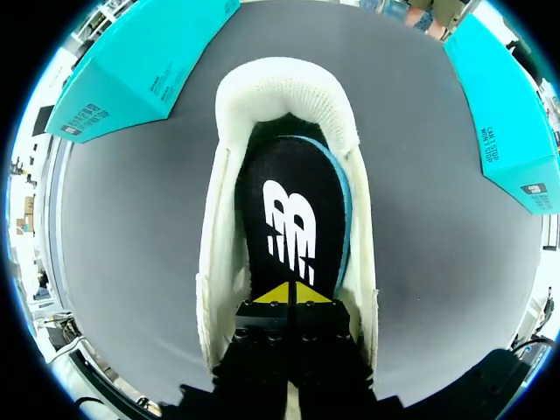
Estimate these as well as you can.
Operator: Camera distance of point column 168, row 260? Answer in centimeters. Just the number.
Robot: 16.0
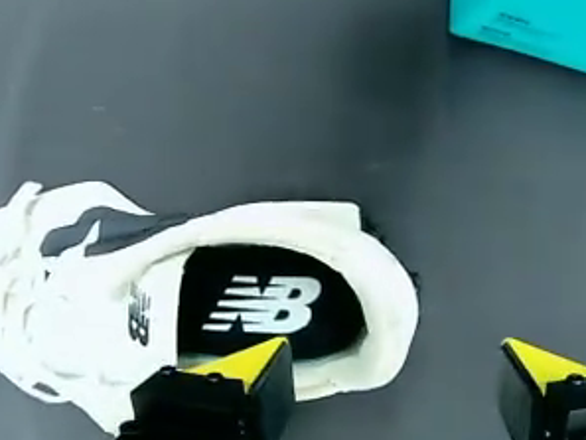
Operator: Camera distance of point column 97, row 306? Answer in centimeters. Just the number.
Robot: 14.4
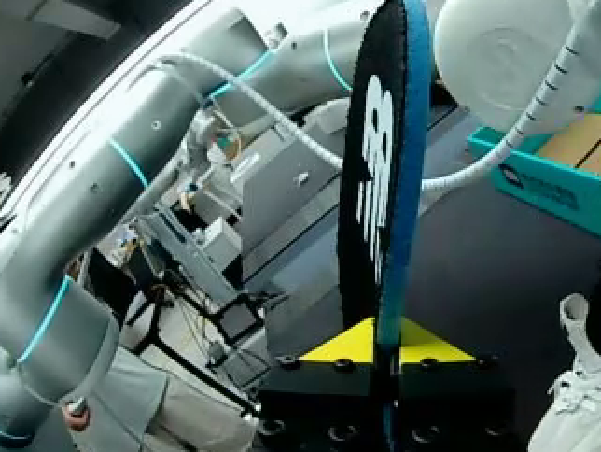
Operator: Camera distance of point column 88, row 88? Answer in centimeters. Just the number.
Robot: 432.7
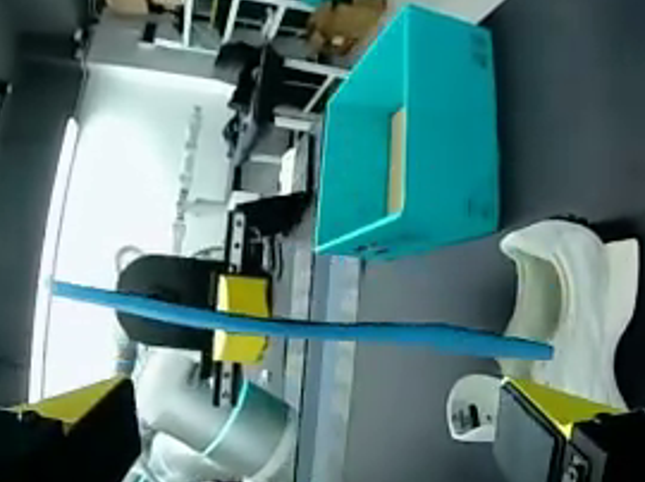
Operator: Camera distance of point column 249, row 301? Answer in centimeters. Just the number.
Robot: 26.7
